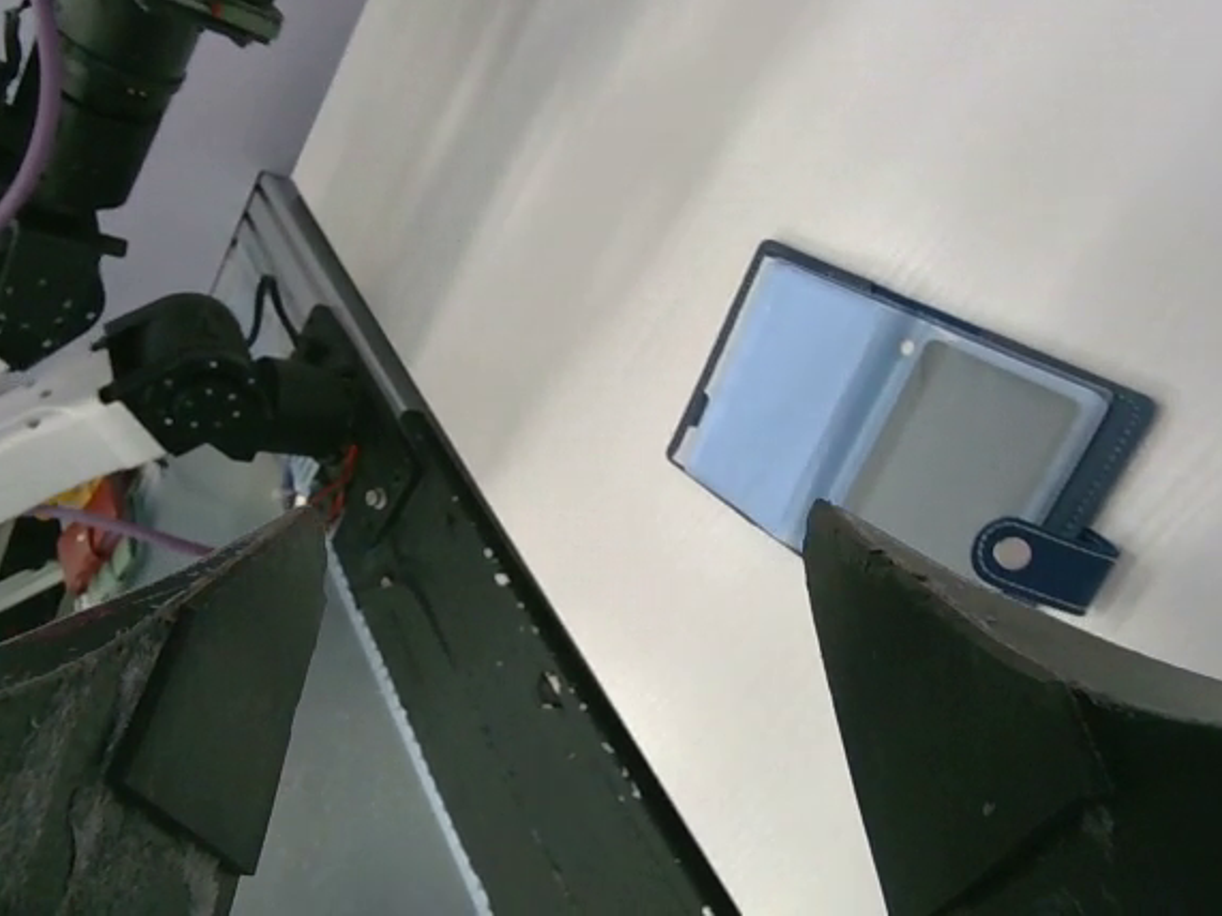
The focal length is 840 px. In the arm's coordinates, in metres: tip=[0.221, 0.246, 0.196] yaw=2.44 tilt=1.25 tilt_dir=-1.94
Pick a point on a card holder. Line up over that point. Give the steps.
Card holder: at (842, 392)
Going straight down, the gripper lands at: (961, 567)
Offset right in the picture ≈ -0.033 m
Offset up in the picture ≈ 0.064 m
Picture right, in the arm's axes = (cos(yaw), sin(yaw)) = (cos(2.44), sin(2.44)) = (-0.764, 0.645)
Picture up, in the arm's axes = (-sin(yaw), cos(yaw)) = (-0.645, -0.764)
Move = offset right × picture right + offset up × picture up = -0.033 × (-0.764, 0.645) + 0.064 × (-0.645, -0.764) = (-0.016, -0.070) m
Goal = tip + move = (0.221, 0.246) + (-0.016, -0.070) = (0.205, 0.176) m
Length of the move = √((-0.016)² + (-0.070)²) = 0.072 m
Lined up to begin with (within 0.02 m)? 0.072 ≥ 0.02, so no
